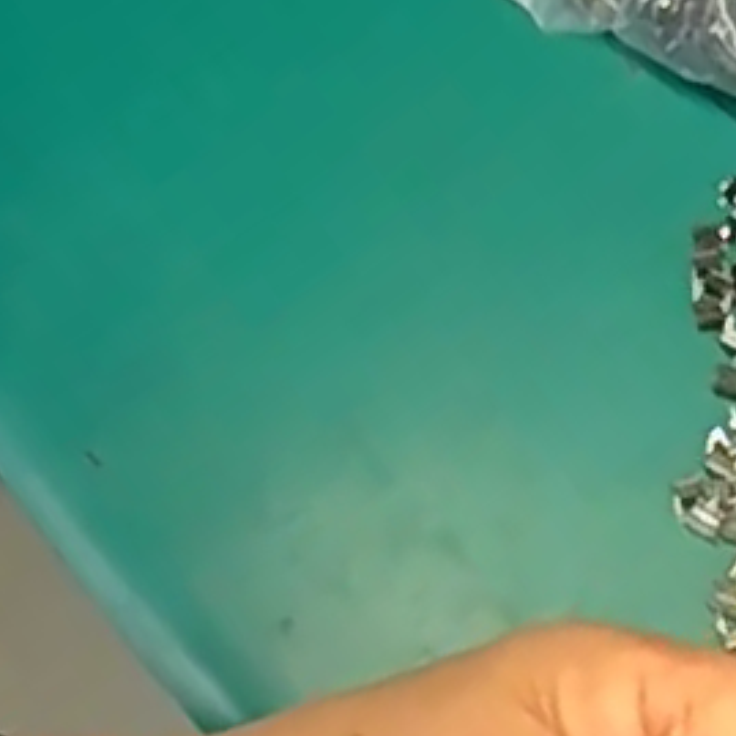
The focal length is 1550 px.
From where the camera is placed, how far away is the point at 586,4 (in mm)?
357

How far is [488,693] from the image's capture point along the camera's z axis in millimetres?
232

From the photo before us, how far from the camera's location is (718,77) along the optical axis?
1.097 feet

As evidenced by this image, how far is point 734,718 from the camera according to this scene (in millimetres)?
228

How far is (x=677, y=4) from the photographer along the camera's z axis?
1.111ft
